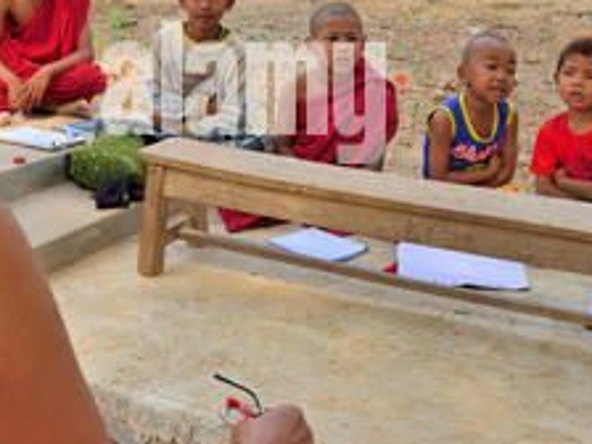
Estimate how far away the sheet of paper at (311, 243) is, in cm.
385.9
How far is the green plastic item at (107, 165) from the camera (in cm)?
427.0
